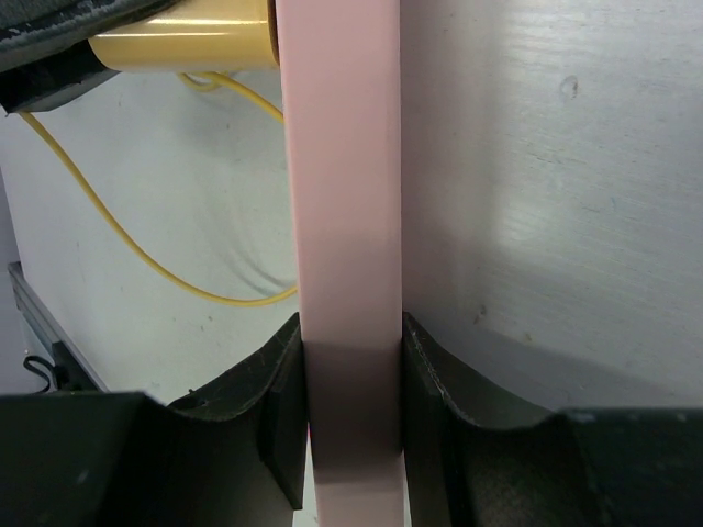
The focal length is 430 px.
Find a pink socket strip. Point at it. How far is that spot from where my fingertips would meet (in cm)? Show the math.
Where the fingertips would meet: at (356, 322), depth ~ 14.9 cm
Pink socket strip: at (341, 44), depth ~ 9.0 cm
Ahead = object depth - fingertip depth = 9.0 - 14.9 = -5.9 cm
Right of the fingertips ~ -0.3 cm
Down from the fingertips ~ -6.5 cm
Distance = sqrt(ahead**2 + right**2 + down**2) = sqrt((-5.9)**2 + (-0.3)**2 + (-6.5)**2) = 8.8 cm
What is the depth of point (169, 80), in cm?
20.1
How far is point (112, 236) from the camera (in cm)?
30.7
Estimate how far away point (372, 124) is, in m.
0.095
